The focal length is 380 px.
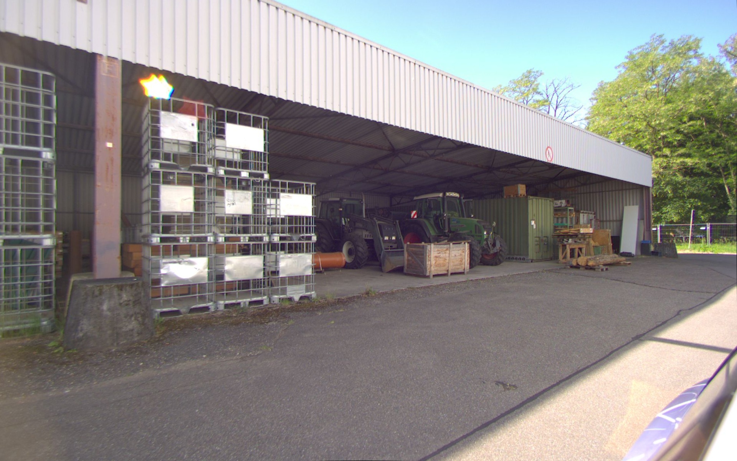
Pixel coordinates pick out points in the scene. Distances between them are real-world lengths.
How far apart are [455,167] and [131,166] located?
16569 mm

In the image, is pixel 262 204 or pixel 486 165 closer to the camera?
pixel 262 204

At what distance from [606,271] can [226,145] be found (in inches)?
498

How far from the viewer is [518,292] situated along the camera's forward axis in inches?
339

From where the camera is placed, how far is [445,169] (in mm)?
22329

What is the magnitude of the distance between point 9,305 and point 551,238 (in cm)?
1892

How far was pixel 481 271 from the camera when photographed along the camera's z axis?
42.0 ft

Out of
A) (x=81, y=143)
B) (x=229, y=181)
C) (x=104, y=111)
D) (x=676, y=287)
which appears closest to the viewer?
(x=104, y=111)

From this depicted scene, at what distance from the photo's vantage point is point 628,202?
23206 mm

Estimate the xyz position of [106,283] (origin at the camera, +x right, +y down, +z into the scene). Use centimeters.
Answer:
(-318, 68, 471)

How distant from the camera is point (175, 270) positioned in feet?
20.2

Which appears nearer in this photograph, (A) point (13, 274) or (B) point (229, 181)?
(A) point (13, 274)

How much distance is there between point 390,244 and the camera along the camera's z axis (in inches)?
546

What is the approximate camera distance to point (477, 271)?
41.1ft

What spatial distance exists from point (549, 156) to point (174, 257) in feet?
42.4

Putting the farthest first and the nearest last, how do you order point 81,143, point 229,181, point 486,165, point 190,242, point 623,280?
1. point 486,165
2. point 81,143
3. point 623,280
4. point 229,181
5. point 190,242

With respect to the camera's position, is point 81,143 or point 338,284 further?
point 81,143

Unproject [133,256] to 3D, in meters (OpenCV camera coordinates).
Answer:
(-4.27, 0.53, 7.06)

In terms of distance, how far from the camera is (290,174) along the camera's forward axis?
69.3ft

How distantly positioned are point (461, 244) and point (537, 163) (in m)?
13.3

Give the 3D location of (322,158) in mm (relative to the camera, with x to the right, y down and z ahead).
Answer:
(-1961, -3075, 18071)

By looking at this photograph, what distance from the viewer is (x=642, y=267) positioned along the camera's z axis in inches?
553

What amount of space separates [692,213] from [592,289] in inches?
1111
